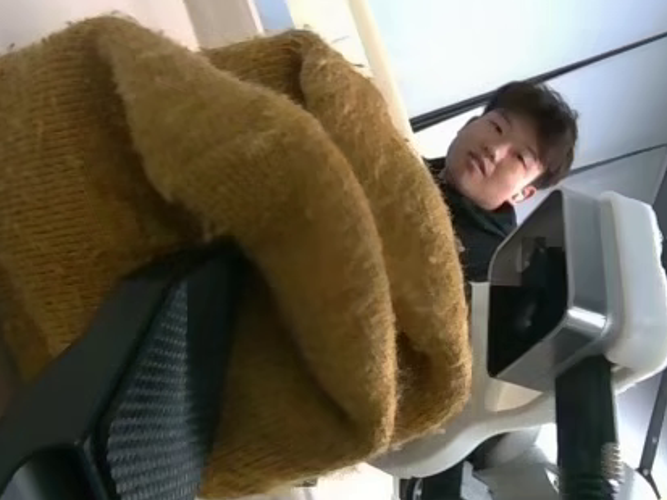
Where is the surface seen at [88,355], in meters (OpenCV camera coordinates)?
(-0.025, 0.011, 0.069)

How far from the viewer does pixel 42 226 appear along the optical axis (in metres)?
0.10

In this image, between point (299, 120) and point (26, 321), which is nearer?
point (299, 120)

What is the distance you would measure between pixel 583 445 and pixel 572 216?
0.164 feet

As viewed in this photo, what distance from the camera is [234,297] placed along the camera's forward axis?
9.6 cm

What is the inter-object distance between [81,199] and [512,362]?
0.10 metres

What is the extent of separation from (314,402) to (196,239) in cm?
3.0

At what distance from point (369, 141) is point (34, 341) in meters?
0.06

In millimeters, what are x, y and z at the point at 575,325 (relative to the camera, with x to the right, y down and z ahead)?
(51, 16, 131)

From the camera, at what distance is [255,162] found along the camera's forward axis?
0.08m

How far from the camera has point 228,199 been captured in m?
0.09

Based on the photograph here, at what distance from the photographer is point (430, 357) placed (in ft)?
0.33

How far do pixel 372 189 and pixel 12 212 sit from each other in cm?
5.3

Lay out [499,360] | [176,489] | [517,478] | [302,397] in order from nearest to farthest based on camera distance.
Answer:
[176,489], [302,397], [499,360], [517,478]

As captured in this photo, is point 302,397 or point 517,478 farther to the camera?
point 517,478

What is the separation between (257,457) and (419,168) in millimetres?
51

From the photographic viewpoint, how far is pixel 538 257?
0.483 ft

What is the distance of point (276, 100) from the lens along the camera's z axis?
8.6 cm

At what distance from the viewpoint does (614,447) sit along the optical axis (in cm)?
13.2

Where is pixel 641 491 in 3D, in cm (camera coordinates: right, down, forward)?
(12.1, 9.5, 24.3)

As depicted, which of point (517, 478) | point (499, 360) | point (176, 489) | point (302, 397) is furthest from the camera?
point (517, 478)

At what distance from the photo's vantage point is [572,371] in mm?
139

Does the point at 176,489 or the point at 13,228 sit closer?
the point at 176,489
